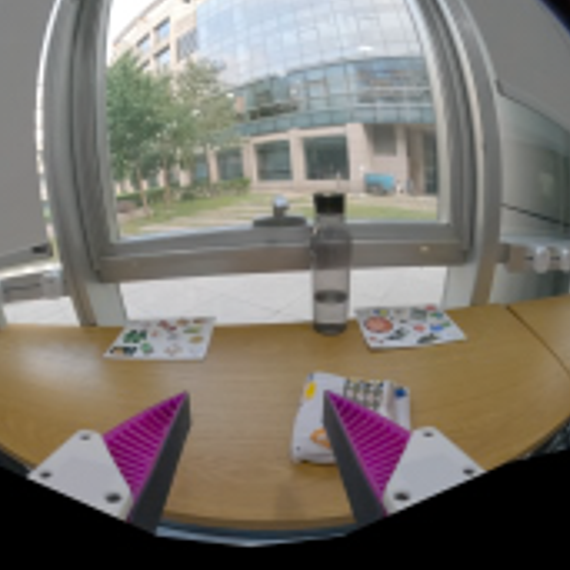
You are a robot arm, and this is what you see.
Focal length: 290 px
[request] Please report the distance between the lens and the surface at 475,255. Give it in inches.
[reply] 22.1 in
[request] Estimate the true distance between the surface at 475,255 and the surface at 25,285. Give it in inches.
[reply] 45.4 in
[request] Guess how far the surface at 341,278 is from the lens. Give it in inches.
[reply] 19.5 in
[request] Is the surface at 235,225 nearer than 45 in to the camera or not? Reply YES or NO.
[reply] YES
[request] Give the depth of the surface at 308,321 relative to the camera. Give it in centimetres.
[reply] 57.8 cm
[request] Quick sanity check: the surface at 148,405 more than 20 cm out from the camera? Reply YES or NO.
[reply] YES
